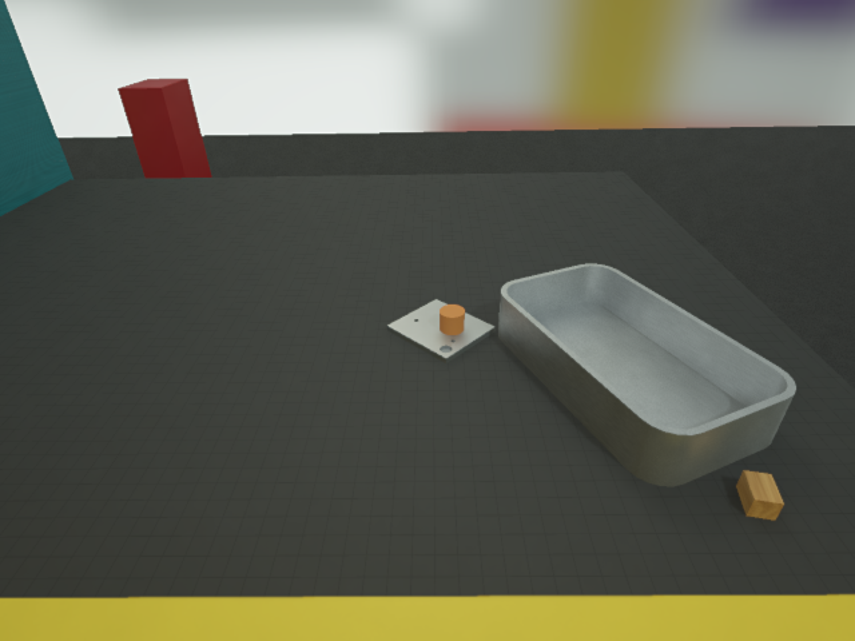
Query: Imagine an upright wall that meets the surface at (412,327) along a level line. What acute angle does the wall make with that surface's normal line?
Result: 1°
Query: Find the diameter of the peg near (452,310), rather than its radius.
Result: 1.3in
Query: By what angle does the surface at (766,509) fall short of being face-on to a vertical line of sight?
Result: 90°
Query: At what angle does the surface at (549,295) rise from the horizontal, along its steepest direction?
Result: 90°
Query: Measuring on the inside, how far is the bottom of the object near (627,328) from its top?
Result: 2.3in
